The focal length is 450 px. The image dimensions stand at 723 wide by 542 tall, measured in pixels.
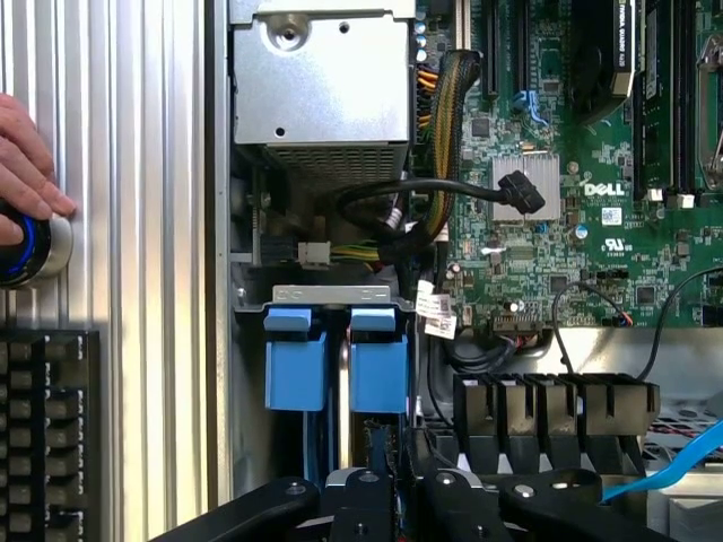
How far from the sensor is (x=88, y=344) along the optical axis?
0.315m

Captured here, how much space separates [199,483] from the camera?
0.332m

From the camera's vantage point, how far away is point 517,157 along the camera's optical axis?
0.976 feet

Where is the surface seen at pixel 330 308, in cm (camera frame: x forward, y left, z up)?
(17.2, 1.2, -1.3)

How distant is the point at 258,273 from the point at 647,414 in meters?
0.207

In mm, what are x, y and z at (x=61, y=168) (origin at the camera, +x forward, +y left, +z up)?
(335, 228, 82)

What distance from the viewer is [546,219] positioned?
0.958 ft

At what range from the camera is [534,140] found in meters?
0.299

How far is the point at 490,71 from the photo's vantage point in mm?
293

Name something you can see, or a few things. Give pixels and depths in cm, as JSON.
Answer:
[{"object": "round button", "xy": [34, 247], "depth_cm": 30.2}]

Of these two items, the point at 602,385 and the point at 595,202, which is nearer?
the point at 602,385

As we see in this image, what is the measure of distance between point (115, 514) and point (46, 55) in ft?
1.156

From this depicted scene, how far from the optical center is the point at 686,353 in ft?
1.017

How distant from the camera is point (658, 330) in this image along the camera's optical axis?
0.947 feet

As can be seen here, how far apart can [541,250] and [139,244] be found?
29.1cm

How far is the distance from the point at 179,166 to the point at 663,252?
0.349 m

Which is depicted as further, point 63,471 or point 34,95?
point 34,95
